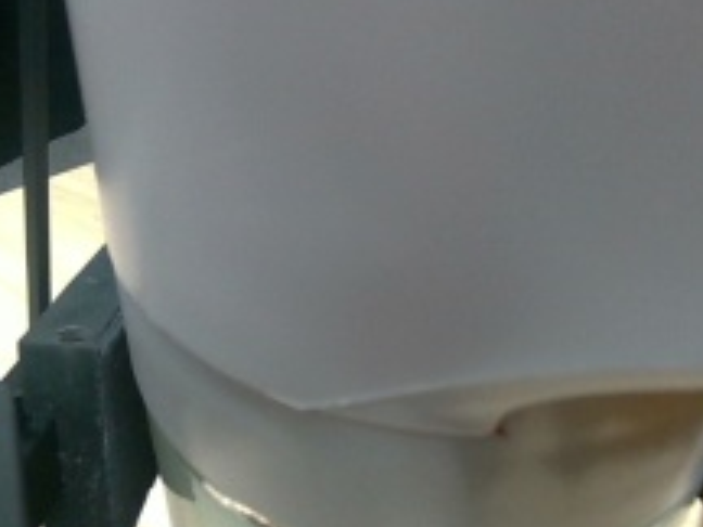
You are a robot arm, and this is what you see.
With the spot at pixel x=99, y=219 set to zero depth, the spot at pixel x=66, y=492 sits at -45.1 centimetres.
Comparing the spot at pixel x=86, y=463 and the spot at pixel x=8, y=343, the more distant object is the spot at pixel x=8, y=343.
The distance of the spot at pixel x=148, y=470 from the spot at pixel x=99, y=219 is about 47.8 centimetres.
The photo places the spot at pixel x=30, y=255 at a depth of 37.9 centimetres.
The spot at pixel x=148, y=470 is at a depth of 8.3 centimetres.
